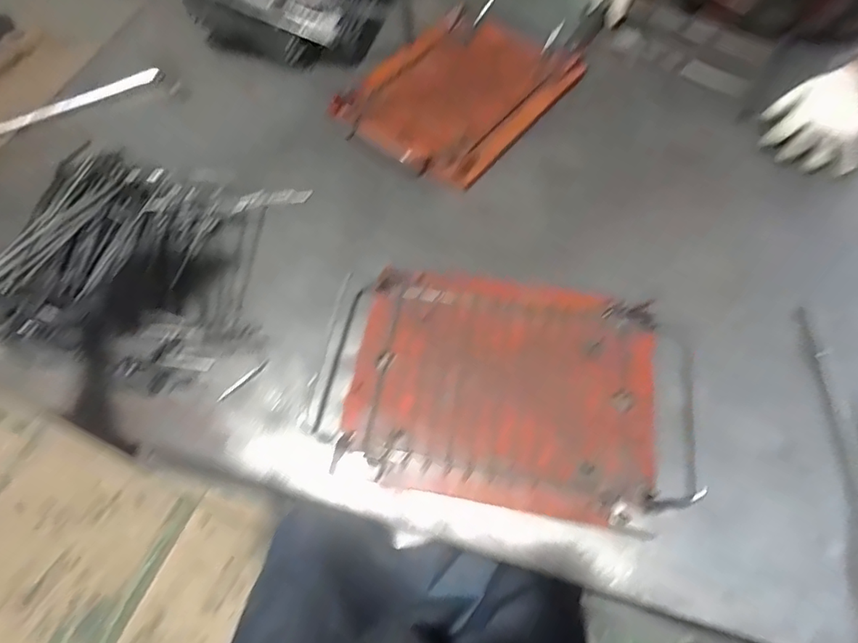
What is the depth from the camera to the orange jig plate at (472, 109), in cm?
75.5
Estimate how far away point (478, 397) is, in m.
0.525
